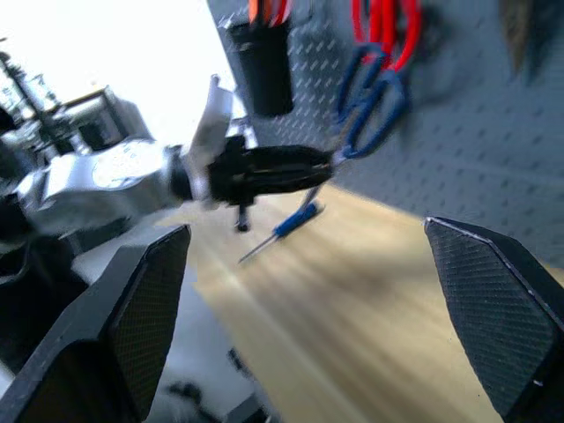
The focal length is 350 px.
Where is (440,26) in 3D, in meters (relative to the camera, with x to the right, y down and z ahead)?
(0.141, -0.159, 0.292)

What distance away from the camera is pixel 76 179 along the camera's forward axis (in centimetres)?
30.7

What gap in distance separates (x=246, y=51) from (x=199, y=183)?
22.0 cm

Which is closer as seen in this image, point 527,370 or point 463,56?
point 527,370

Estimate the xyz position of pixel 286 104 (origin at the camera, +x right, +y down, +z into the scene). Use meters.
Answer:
(0.015, -0.153, 0.489)

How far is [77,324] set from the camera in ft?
0.197

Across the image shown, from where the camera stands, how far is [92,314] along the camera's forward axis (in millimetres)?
61

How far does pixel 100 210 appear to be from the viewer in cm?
32.1

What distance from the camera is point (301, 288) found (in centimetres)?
42.3

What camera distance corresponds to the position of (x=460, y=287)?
8.6 cm

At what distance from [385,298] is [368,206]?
7.35 inches

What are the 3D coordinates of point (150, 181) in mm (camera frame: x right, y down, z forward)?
(-115, -29, 316)

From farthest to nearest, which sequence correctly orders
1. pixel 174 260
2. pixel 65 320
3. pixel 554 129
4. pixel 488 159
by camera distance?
pixel 488 159 > pixel 554 129 > pixel 174 260 > pixel 65 320

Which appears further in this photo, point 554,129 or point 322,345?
point 322,345

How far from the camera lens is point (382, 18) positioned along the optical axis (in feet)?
1.069

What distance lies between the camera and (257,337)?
382 mm

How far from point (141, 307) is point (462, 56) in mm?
326

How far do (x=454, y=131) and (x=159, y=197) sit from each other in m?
0.295

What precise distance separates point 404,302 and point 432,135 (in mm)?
178

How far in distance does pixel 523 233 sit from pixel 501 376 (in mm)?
327

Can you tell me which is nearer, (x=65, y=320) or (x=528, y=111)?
(x=65, y=320)

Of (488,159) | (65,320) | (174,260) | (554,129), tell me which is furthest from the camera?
(488,159)

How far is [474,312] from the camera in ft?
0.261
